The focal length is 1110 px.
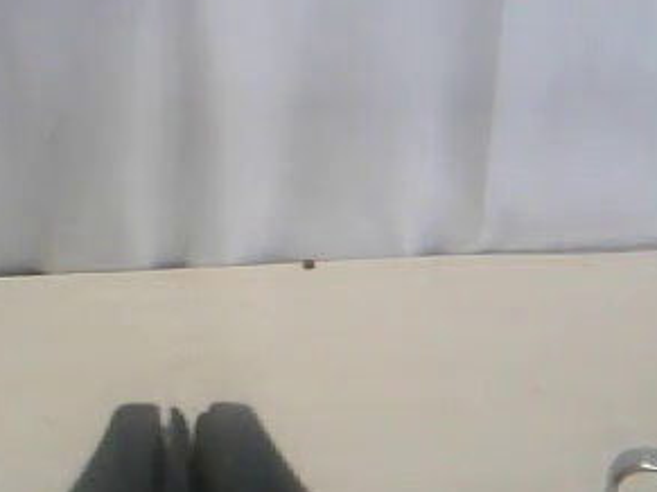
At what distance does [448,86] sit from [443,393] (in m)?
0.191

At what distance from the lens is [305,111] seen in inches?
25.42

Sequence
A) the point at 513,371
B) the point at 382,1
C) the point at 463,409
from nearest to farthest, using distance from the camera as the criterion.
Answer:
the point at 463,409
the point at 513,371
the point at 382,1

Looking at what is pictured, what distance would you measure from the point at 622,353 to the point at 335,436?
0.170 metres

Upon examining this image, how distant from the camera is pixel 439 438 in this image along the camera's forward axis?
517 mm

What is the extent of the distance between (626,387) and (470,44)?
0.208 meters

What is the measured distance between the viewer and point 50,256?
2.179 feet

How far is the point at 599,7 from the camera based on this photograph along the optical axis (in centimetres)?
64.5

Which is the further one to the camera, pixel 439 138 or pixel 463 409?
pixel 439 138

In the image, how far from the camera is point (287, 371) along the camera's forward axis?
568 mm

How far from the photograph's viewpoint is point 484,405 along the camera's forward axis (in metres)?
0.544

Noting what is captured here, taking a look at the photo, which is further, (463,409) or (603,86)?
(603,86)

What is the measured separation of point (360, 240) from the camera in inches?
27.09

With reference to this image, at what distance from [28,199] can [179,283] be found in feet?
0.339

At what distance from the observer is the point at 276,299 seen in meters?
0.646

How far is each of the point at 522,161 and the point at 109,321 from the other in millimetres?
262

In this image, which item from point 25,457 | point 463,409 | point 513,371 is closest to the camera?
point 25,457

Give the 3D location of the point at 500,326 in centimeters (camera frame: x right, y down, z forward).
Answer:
(9.2, 4.3, 61.9)

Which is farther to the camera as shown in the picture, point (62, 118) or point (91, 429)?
point (62, 118)

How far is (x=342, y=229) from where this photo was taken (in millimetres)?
683

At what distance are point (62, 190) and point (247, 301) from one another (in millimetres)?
128

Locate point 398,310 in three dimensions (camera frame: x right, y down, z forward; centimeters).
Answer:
(3.9, 3.6, 63.3)

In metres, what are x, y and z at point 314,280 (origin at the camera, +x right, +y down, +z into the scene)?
(-0.008, 0.021, 0.668)
